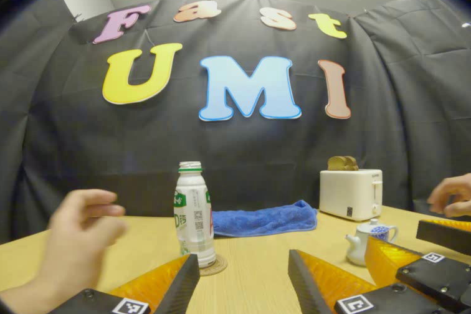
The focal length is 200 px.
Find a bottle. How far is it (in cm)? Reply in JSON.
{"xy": [190, 199], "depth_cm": 32.1}
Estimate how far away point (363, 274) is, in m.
0.240
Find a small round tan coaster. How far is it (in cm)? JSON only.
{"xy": [218, 266], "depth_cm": 33.1}
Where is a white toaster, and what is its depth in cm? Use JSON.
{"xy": [351, 188], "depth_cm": 53.5}
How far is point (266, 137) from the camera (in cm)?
72.8
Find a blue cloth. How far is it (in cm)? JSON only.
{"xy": [293, 217], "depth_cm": 55.7}
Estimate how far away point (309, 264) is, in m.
0.116
